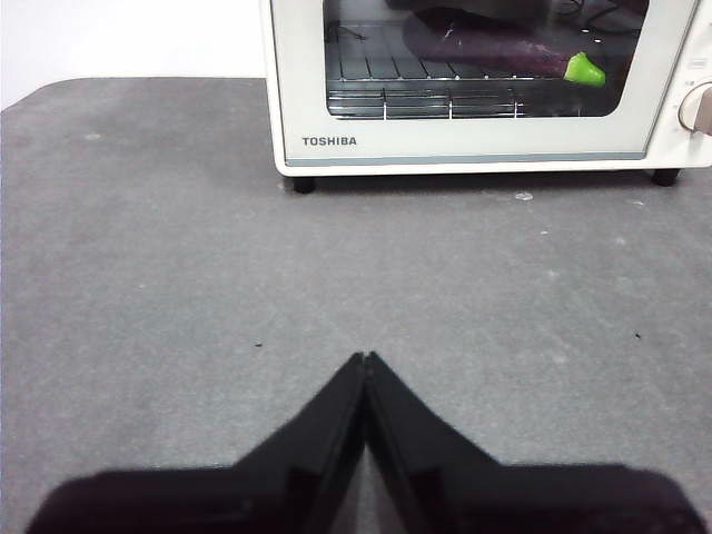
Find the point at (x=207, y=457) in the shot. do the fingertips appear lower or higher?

Higher.

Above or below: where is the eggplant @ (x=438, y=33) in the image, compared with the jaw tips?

Above.

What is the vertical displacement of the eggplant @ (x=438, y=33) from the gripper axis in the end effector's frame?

Up 0.100m.

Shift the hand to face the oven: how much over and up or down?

Right 0.013m, then up 0.066m.

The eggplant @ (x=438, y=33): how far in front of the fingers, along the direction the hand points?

~0.281m.

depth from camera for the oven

~0.367m.

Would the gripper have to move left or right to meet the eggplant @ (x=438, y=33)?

Right.

